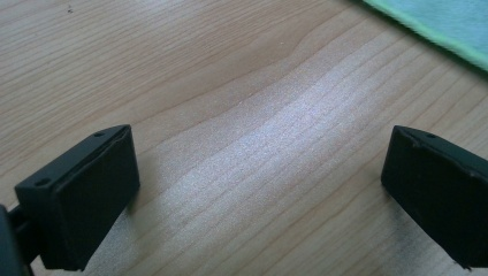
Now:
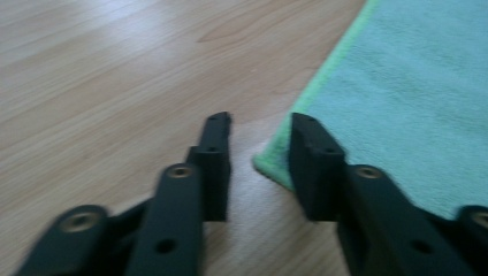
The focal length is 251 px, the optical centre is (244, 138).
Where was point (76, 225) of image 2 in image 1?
on the gripper
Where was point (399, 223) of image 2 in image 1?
on the gripper
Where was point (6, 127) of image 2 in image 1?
out of view
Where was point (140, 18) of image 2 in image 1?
out of view
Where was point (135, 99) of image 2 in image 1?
out of view
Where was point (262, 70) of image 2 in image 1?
out of view
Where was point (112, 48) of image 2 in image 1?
out of view
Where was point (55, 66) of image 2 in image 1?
out of view
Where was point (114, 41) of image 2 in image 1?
out of view
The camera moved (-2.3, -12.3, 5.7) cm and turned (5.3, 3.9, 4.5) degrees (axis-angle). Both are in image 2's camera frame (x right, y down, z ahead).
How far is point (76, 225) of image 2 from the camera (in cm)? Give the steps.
Same point in image 1: it moves with the camera, so can't triangulate
Depth ~ 5.7 cm
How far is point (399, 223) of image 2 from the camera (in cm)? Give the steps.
Same point in image 1: it moves with the camera, so can't triangulate
Depth ~ 5.4 cm
